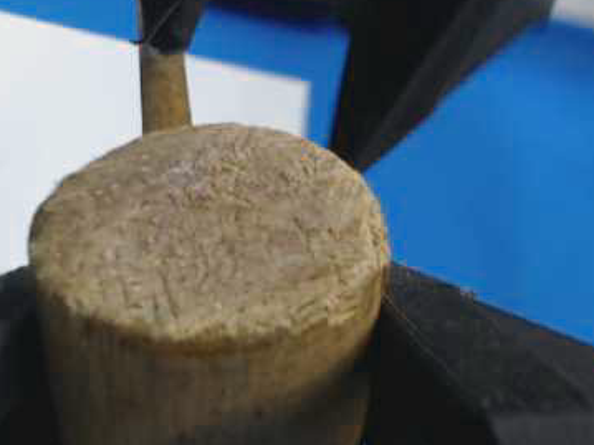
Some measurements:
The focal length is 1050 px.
Q: The point at [553, 141] vs the point at [374, 260]: is the first one nearer the camera?
A: no
Q: closer one? the point at [369, 316] / the point at [588, 407]
A: the point at [588, 407]
Q: What's the depth to the point at [543, 397]? (in inches)
A: 3.9 inches
Q: Is it the case that the point at [23, 159] is closer to the camera than the point at [96, 258]?
A: no
